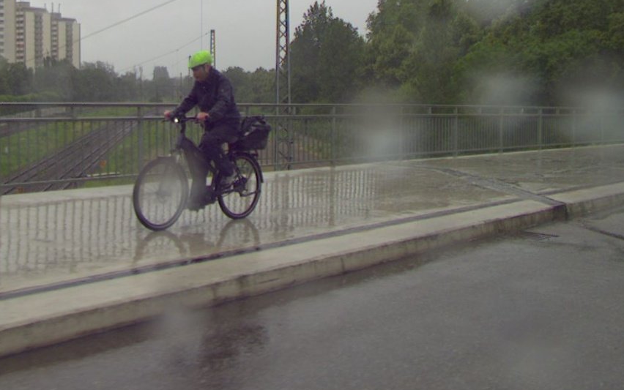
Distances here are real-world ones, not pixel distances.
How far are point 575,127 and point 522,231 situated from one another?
1570 centimetres

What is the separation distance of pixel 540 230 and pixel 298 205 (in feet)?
9.29

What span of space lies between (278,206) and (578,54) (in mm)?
43541

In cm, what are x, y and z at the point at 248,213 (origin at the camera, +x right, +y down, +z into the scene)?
(-72, 20, 822)

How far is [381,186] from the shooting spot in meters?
11.5

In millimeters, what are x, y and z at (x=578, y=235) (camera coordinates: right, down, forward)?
(2941, 389, 9270)

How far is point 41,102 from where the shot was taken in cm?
917

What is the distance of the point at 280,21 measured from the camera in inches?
1132

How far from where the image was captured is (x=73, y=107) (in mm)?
9578

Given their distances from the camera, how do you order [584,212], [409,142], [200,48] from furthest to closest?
1. [409,142]
2. [584,212]
3. [200,48]

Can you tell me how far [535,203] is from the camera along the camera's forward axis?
34.0ft

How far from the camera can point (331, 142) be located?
14.4 meters

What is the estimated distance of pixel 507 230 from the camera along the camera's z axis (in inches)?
365

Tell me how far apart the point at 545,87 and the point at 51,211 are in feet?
148

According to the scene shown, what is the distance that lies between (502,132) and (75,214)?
14.3 m

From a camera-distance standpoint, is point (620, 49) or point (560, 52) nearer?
point (560, 52)

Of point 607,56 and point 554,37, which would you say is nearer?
point 607,56

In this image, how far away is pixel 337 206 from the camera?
9.18 meters

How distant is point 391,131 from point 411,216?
7.60 metres

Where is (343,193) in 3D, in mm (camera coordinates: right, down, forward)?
(380, -36, 10418)

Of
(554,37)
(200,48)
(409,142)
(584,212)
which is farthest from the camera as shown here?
(554,37)

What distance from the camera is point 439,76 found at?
71.6m

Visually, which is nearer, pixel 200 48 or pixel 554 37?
pixel 200 48
